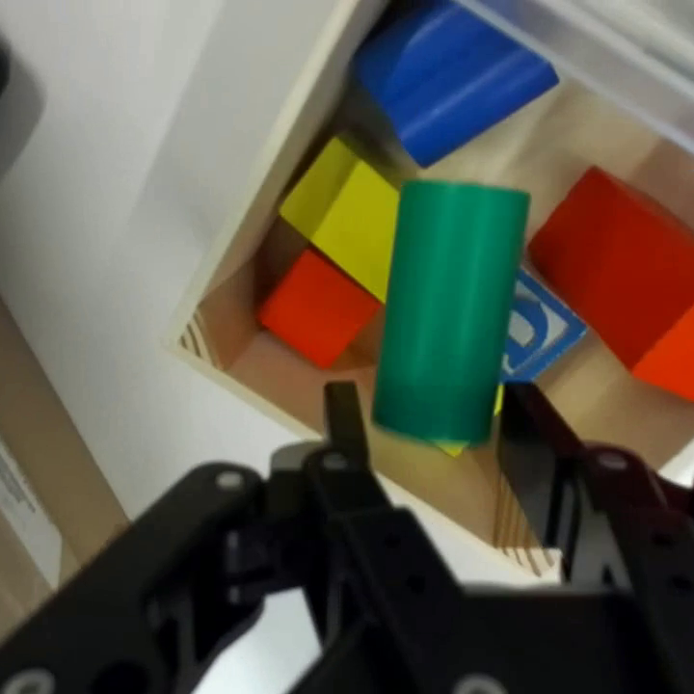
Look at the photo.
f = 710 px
Question: Wedging a spacer between the green cylinder at (462, 220) and the red block at (684, 316), should it be placed just left or right of the green cylinder at (462, 220) in the image? Answer in JSON.
Answer: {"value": "right"}

Question: Suppose a toss meant for the red block at (684, 316) hit the green cylinder at (462, 220) instead. Did it go wide to the left or right of the target, as seen by the camera? Answer in JSON.
Answer: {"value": "left"}

